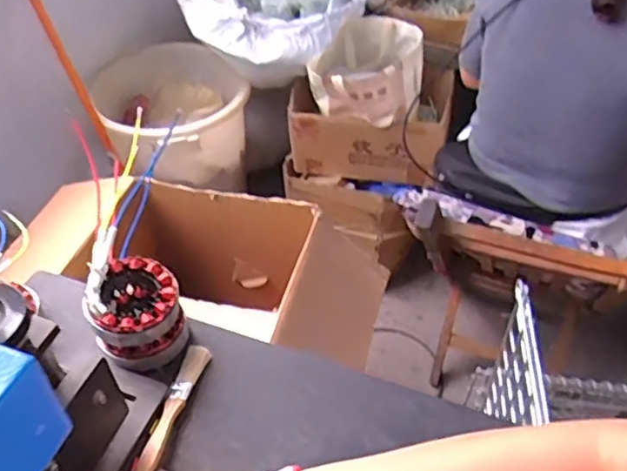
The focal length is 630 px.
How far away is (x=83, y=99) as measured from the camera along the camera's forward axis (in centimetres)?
140.4

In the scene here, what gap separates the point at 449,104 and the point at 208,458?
1198 millimetres

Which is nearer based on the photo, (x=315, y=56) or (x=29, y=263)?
(x=29, y=263)

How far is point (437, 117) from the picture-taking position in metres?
1.58

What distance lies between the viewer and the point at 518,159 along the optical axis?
108.2 cm

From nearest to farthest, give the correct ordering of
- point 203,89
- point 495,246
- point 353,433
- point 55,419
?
point 55,419 < point 353,433 < point 495,246 < point 203,89

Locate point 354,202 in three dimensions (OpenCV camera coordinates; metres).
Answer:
(0.097, -0.079, 1.488)

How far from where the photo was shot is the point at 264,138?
74.93 inches

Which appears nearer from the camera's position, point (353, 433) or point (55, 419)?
point (55, 419)

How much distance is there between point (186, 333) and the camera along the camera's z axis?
64.2cm

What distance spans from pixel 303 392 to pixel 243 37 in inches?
39.83

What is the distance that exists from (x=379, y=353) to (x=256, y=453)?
987 millimetres

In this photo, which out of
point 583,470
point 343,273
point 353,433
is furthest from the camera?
point 343,273

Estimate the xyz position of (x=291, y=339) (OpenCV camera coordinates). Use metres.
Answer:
(-0.037, 0.175, 1.063)

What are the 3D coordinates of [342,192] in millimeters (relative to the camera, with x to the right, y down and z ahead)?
(68, -102, 1489)

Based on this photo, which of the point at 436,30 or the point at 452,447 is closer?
the point at 452,447

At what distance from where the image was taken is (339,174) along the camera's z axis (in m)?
1.53

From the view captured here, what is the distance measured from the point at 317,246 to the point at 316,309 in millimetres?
111

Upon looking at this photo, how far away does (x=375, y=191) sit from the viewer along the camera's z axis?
150.3cm

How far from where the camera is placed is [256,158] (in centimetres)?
191.9

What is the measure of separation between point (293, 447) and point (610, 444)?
29.9cm

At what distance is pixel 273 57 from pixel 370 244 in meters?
0.50

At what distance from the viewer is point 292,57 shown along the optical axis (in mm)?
1368
